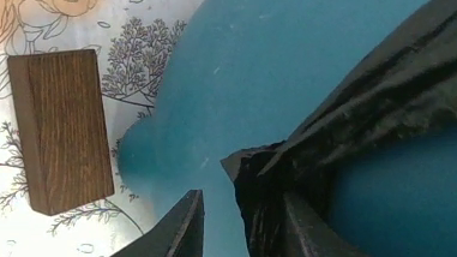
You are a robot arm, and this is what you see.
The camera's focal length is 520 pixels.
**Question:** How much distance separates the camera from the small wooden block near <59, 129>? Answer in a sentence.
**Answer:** The distance between the lens and the small wooden block near <59, 129> is 192 mm.

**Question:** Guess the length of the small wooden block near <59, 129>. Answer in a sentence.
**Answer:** The longest visible dimension of the small wooden block near <59, 129> is 60 mm.

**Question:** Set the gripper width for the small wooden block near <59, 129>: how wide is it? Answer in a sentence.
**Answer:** Width-wise, the small wooden block near <59, 129> comes in at 32 mm.

